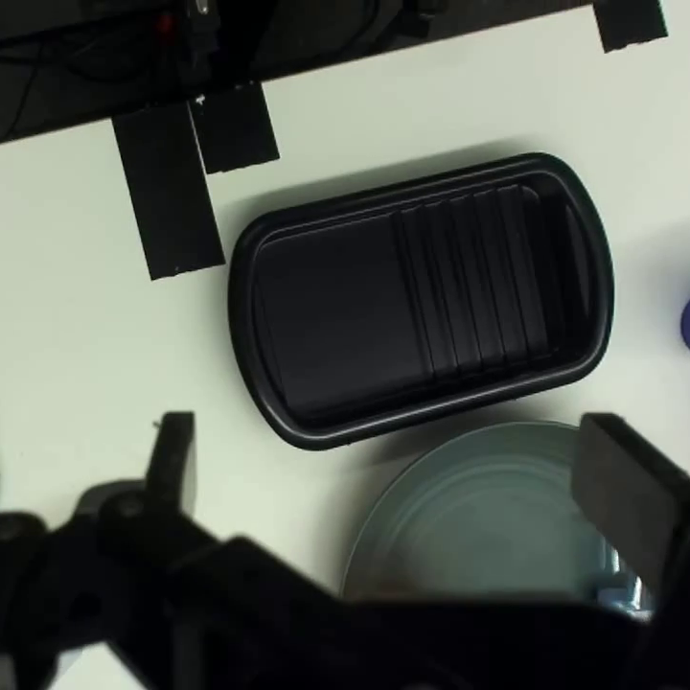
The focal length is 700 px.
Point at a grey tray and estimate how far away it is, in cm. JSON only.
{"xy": [474, 517], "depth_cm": 49.8}
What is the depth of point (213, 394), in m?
0.477
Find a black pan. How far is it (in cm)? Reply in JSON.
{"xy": [339, 326], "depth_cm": 48.3}
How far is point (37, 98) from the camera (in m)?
1.146
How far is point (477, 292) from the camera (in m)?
0.490
